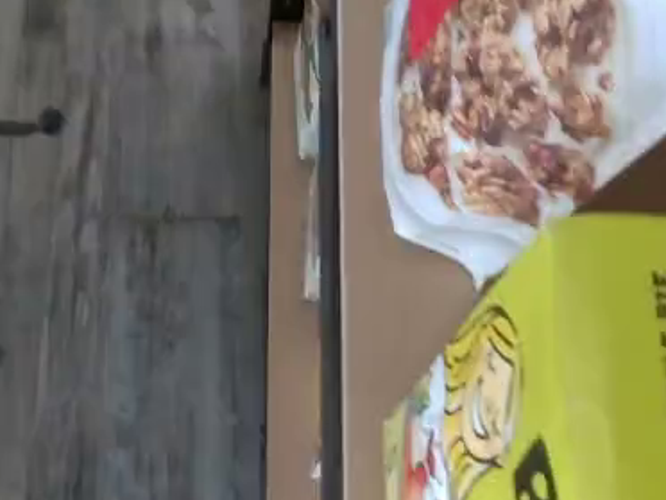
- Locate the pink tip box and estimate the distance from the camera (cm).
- I can't spot any pink tip box.
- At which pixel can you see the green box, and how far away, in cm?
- x=623, y=479, 18 cm
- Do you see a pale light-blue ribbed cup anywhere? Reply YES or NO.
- NO
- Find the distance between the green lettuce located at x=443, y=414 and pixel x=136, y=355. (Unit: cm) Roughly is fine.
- I'd need a view that shows the green lettuce, and this one doesn't.
